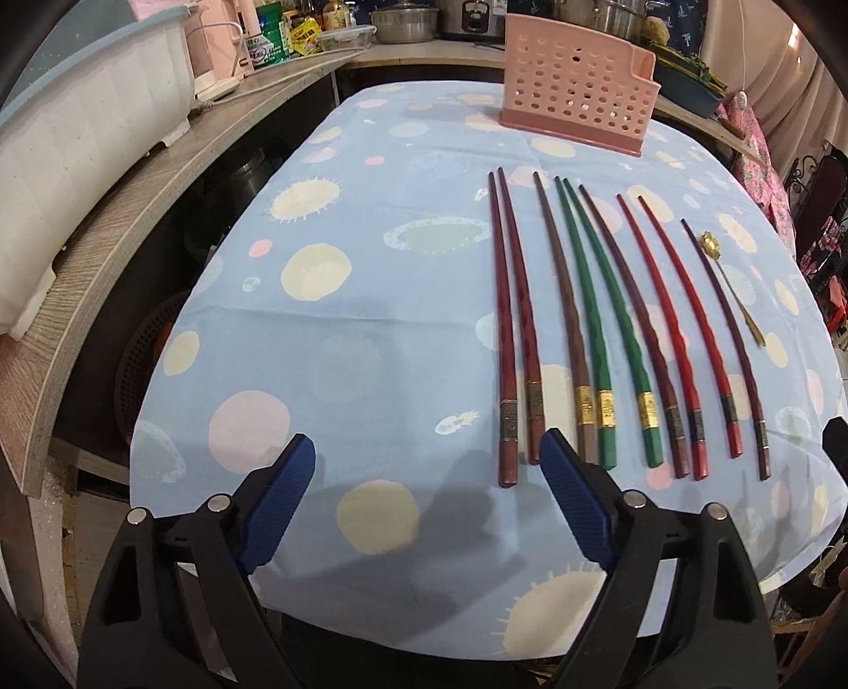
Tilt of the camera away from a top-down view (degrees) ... 30
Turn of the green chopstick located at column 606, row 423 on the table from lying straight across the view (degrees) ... 89
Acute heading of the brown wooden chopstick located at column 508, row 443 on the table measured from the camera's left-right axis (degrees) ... 87
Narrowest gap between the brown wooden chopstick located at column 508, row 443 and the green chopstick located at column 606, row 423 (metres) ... 0.04
